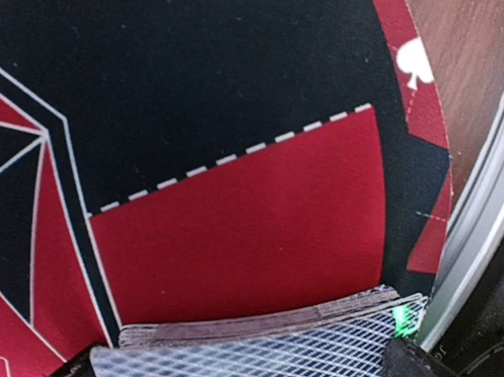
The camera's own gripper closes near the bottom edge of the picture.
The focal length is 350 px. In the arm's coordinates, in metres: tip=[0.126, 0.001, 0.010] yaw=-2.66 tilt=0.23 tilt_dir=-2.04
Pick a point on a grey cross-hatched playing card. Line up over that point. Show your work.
Grey cross-hatched playing card: at (302, 366)
Going straight down, the gripper lands at: (246, 366)
Error right in the image ≈ 0.015 m
Error up in the image ≈ 0.001 m
Image right, in the arm's axes = (cos(yaw), sin(yaw)) = (cos(-2.66), sin(-2.66)) = (-0.886, -0.463)
Image up, in the arm's axes = (-sin(yaw), cos(yaw)) = (0.463, -0.886)
Move = error right × image right + error up × image up = 0.015 × (-0.886, -0.463) + 0.001 × (0.463, -0.886) = (-0.013, -0.008) m
Target = tip + move = (0.126, 0.001) + (-0.013, -0.008) = (0.113, -0.007) m
Distance to move = √((-0.013)² + (-0.008)²) = 0.015 m
Lined up before moving (within 0.02 m)? 0.015 < 0.02, so yes
